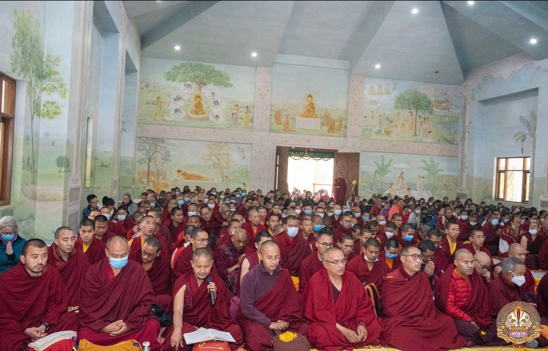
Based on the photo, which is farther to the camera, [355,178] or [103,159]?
[355,178]

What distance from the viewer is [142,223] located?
5.70 meters

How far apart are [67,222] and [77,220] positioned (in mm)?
608

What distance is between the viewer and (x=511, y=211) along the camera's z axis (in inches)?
484

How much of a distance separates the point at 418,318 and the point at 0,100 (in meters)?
6.50

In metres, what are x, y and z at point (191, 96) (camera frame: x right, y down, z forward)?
(-3.44, -3.31, 17.48)

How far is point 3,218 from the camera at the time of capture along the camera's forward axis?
208 inches

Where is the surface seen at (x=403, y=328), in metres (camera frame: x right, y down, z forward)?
(1.42, 1.67, 4.57)

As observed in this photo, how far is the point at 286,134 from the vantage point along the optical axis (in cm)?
1805

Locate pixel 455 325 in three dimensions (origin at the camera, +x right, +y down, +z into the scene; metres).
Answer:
(2.07, 1.70, 4.75)

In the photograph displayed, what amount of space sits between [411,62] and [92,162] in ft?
31.5

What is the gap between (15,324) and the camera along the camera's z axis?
390cm

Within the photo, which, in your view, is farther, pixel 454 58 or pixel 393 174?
pixel 393 174

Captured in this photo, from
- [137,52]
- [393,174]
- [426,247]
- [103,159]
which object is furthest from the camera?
[393,174]

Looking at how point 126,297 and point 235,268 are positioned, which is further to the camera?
point 235,268

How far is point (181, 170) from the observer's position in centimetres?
1728

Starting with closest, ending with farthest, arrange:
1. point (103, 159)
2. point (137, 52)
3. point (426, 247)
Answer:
1. point (426, 247)
2. point (103, 159)
3. point (137, 52)

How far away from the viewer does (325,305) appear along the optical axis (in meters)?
4.42

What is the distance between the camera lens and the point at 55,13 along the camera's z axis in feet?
21.6

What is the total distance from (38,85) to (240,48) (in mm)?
8945

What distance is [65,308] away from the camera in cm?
422

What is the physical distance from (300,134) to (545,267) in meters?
11.2

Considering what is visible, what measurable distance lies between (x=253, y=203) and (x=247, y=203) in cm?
37
